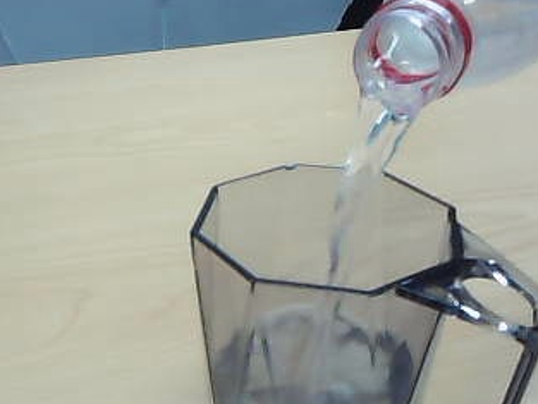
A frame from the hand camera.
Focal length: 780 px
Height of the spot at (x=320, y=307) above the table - 94 mm
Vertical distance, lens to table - 217 mm
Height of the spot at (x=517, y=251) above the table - 0 mm
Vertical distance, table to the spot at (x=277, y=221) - 88 mm
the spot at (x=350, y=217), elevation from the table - 89 mm
